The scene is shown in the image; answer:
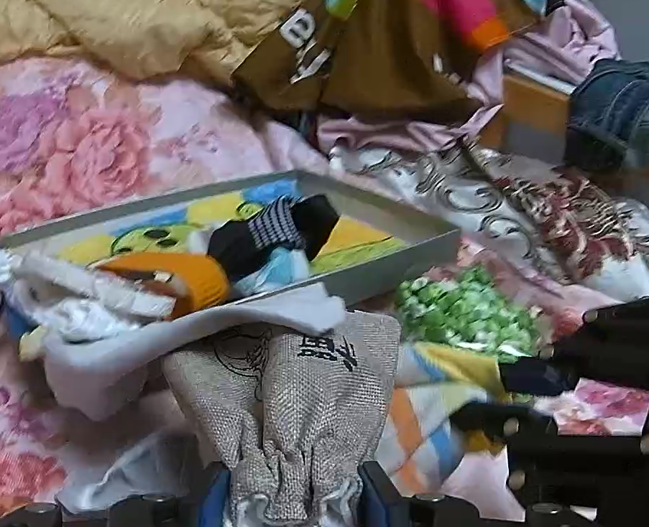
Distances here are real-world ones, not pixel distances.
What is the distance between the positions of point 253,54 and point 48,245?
388 millimetres

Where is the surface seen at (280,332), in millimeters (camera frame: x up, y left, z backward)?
(-22, 14, -169)

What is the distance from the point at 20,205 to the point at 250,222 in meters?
0.305

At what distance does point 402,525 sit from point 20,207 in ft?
1.800

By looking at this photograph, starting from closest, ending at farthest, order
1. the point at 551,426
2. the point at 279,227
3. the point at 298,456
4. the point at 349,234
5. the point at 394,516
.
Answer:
1. the point at 394,516
2. the point at 298,456
3. the point at 551,426
4. the point at 279,227
5. the point at 349,234

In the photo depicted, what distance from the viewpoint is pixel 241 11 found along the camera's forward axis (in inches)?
29.50

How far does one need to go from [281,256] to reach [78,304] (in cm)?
14.7

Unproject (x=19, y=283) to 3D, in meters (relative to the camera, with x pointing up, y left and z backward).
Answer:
(-0.007, 0.188, -0.295)

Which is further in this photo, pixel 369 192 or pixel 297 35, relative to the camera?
pixel 297 35

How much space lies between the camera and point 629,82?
57.1cm

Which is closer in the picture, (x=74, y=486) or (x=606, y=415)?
(x=74, y=486)

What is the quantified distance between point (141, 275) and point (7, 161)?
0.331 meters

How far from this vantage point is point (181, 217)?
55.8 centimetres

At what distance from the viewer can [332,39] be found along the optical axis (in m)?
0.748

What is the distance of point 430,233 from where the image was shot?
50.3cm

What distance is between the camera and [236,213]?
1.913 ft

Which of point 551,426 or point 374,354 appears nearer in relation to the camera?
point 374,354

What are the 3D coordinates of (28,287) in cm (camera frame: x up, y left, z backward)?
(-0.9, 17.8, -29.1)

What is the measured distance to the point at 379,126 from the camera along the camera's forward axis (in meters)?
0.693

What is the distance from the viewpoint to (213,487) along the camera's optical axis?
4.50 inches

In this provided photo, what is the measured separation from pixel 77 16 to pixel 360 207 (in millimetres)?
476

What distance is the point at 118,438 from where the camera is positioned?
294 millimetres

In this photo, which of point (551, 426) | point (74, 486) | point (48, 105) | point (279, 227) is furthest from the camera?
point (48, 105)
